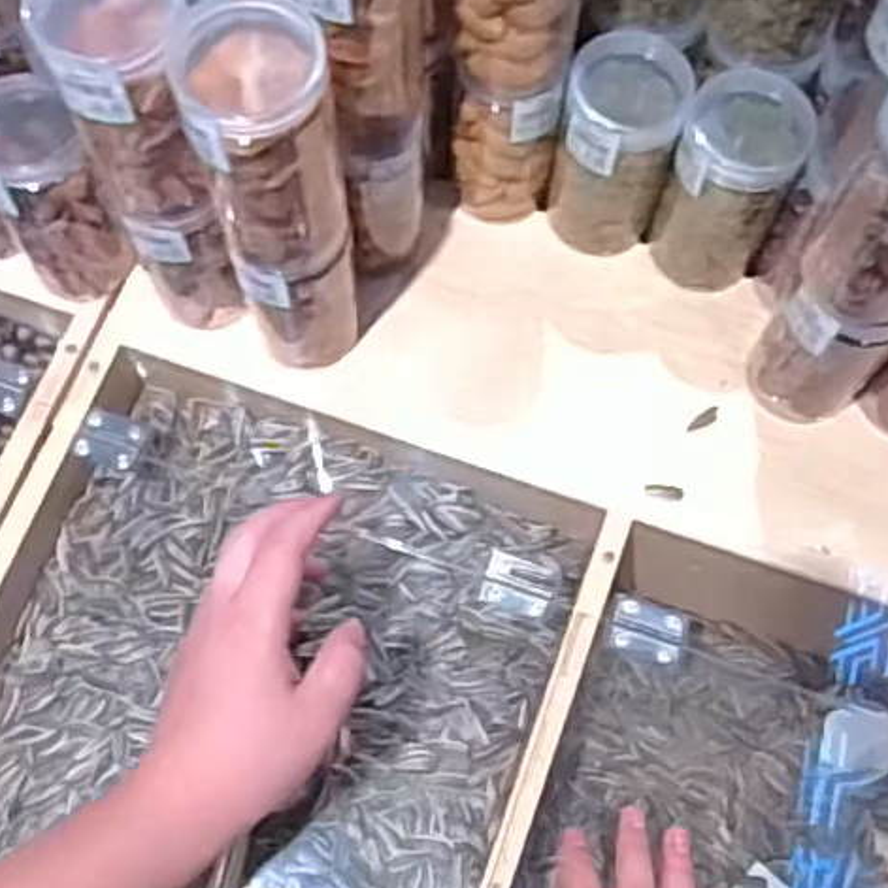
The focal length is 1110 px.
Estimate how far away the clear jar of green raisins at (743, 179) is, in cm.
63.9
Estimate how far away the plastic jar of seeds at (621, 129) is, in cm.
64.2
